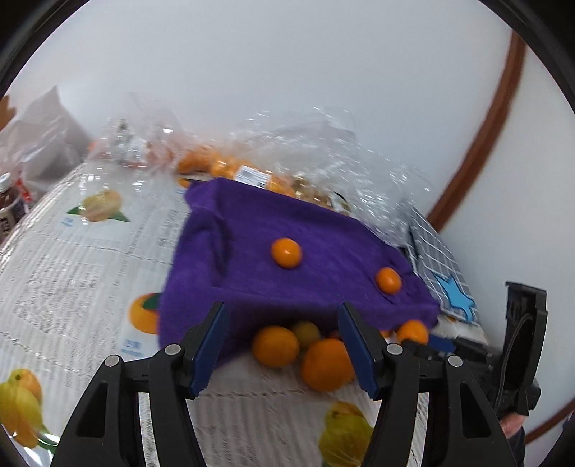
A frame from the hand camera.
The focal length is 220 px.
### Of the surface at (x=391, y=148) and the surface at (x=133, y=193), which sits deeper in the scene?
surface at (x=391, y=148)

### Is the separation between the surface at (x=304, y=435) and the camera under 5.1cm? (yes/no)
no

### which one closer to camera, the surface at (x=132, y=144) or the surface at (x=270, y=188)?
surface at (x=132, y=144)

